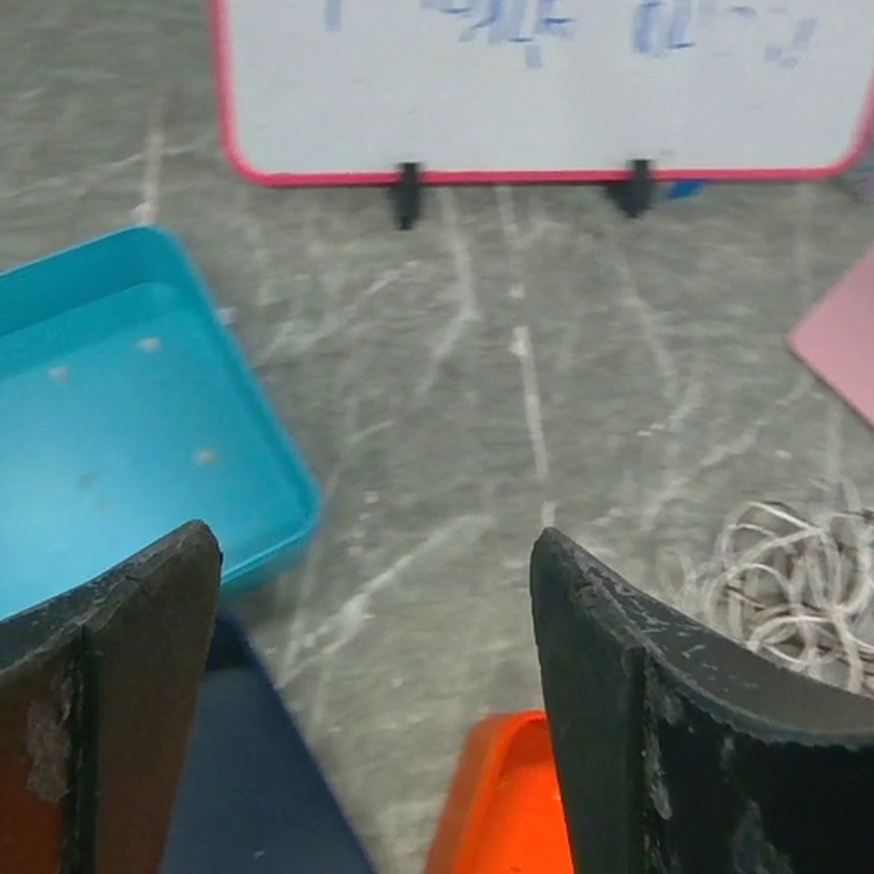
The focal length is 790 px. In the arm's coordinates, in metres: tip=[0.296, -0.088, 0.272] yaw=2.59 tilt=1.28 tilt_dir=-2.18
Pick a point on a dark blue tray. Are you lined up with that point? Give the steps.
Dark blue tray: at (261, 820)
Going straight down, the gripper lands at: (289, 672)
Gap right in the image ≈ -0.009 m
Gap up in the image ≈ -0.066 m
Image right, in the arm's axes = (cos(yaw), sin(yaw)) = (cos(2.59), sin(2.59)) = (-0.852, 0.524)
Image up, in the arm's axes = (-sin(yaw), cos(yaw)) = (-0.524, -0.852)
Move = gap right × image right + gap up × image up = -0.009 × (-0.852, 0.524) + (-0.066) × (-0.524, -0.852) = (0.042, 0.052) m
Goal = tip + move = (0.296, -0.088) + (0.042, 0.052) = (0.338, -0.036) m
Length of the move = √(0.042² + 0.052²) = 0.067 m
Lined up (within 0.02 m)? 0.067 ≥ 0.02, so no
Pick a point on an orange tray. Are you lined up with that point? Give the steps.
Orange tray: at (501, 836)
Going straight down, the gripper lands at: (289, 672)
Gap right in the image ≈ 0.107 m
Gap up in the image ≈ -0.075 m
Image right, in the arm's axes = (cos(yaw), sin(yaw)) = (cos(2.59), sin(2.59)) = (-0.852, 0.524)
Image up, in the arm's axes = (-sin(yaw), cos(yaw)) = (-0.524, -0.852)
Move = gap right × image right + gap up × image up = 0.107 × (-0.852, 0.524) + (-0.075) × (-0.524, -0.852) = (-0.052, 0.120) m
Goal = tip + move = (0.296, -0.088) + (-0.052, 0.120) = (0.244, 0.032) m
Length of the move = √((-0.052)² + 0.120²) = 0.131 m
Lined up (within 0.02 m)? 0.131 ≥ 0.02, so no
